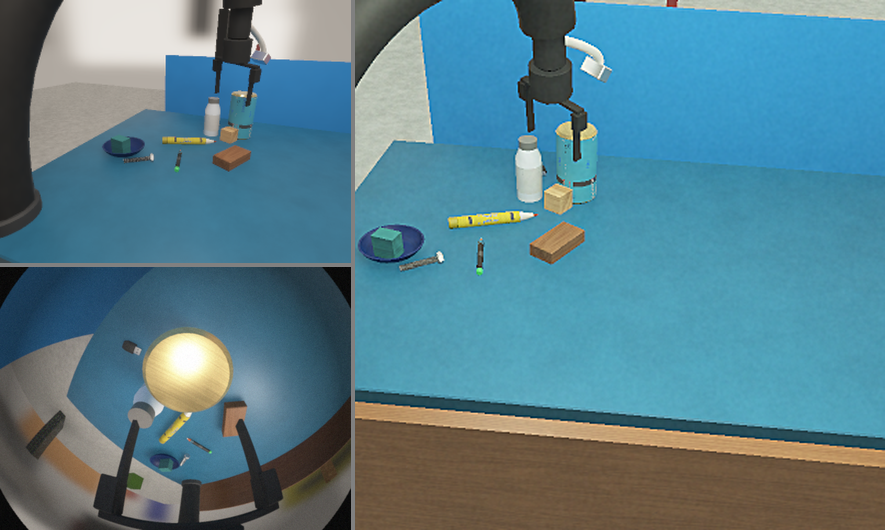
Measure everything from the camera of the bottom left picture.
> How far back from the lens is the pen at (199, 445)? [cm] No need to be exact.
About 29 cm.
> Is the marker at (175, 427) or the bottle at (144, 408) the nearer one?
The bottle sits closer.
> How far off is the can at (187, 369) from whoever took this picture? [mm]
The camera is 78 mm from the can at (187, 369).
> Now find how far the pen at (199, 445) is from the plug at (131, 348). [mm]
Approximately 265 mm.
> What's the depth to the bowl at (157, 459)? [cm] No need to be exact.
The camera is 36 cm from the bowl at (157, 459).
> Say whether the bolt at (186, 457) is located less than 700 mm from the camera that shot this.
Yes.
